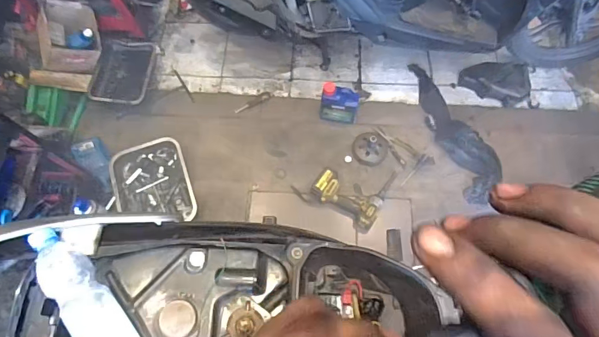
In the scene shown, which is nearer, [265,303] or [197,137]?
[265,303]

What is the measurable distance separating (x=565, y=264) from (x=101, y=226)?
698mm

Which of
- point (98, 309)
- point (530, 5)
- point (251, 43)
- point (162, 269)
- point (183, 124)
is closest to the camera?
point (98, 309)

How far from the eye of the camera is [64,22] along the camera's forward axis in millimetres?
1635

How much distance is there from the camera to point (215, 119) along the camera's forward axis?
1.732m

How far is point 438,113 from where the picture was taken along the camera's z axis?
1.759 m

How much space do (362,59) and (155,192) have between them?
1.118 meters

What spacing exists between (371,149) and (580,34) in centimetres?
99.7

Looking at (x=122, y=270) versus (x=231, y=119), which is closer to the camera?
(x=122, y=270)

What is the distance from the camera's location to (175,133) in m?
1.684

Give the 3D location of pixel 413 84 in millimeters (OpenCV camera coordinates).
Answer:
(523, -385, 1851)

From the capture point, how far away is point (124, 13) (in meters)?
1.694

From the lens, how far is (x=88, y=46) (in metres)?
1.627

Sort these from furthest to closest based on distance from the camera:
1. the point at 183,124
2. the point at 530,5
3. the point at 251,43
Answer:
1. the point at 251,43
2. the point at 183,124
3. the point at 530,5

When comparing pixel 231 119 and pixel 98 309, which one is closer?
pixel 98 309

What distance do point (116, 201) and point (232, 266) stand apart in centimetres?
104.4

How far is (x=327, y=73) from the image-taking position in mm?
1873

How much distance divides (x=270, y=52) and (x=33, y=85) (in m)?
1.002

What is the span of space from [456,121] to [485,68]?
1.078 feet

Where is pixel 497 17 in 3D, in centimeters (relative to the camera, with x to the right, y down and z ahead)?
(75.7, -57.6, 153.7)

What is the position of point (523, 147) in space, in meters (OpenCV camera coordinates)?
(0.931, -0.087, 1.669)

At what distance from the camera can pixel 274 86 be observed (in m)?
1.836

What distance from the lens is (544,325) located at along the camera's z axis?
4.60 inches
